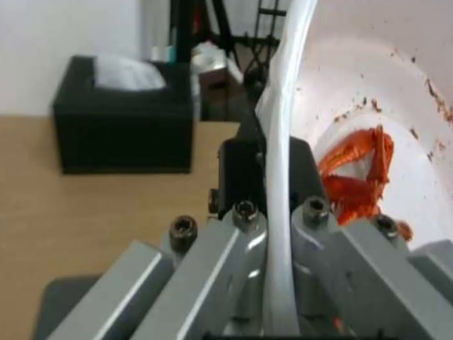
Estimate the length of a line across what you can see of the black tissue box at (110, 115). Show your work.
True size ≈ 19.3 cm
Edge pixels: (52, 115), (192, 115)
Size in the image = 192 - 52 = 140 px
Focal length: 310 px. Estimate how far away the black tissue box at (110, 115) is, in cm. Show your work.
Depth = focal length × true size / size in the image = 310 × 19.3 / 140 = 42.7 cm
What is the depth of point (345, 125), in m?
0.210
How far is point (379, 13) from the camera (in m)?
0.200
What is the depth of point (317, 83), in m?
0.204
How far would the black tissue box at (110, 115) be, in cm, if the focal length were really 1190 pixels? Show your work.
Depth = focal length × true size / size in the image = 1190 × 19.3 / 140 = 164.1 cm
